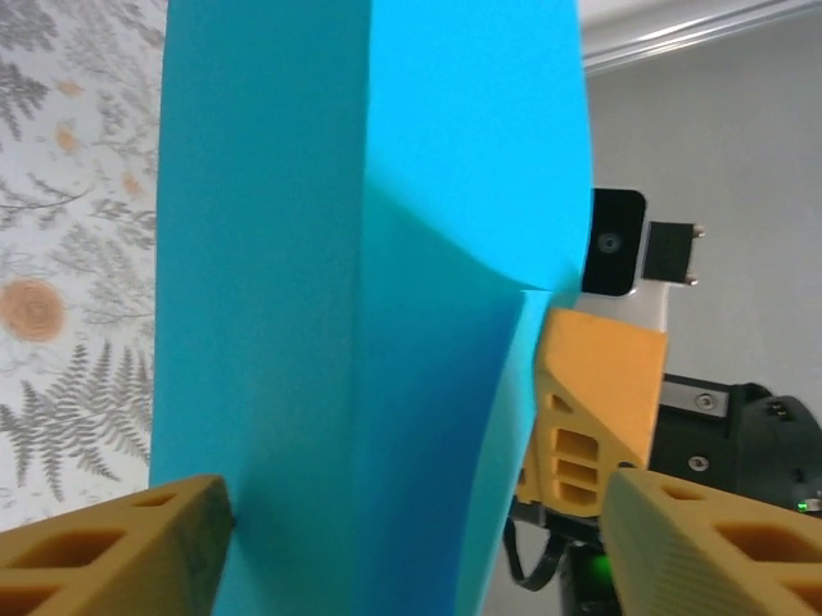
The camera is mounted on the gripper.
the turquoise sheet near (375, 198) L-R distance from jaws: 6 millimeters left
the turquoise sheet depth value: 72 millimeters
